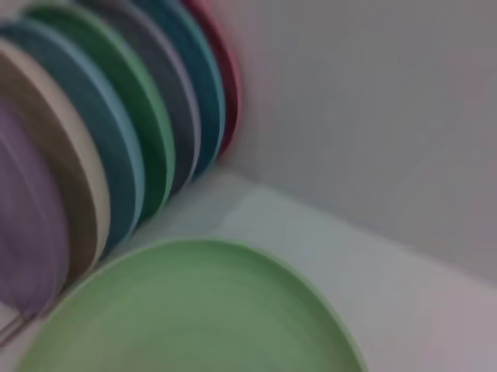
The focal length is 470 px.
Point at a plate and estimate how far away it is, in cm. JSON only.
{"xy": [54, 125], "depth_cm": 29.2}
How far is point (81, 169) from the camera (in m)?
0.30
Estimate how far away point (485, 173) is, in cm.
39.1
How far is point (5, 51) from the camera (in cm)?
28.7
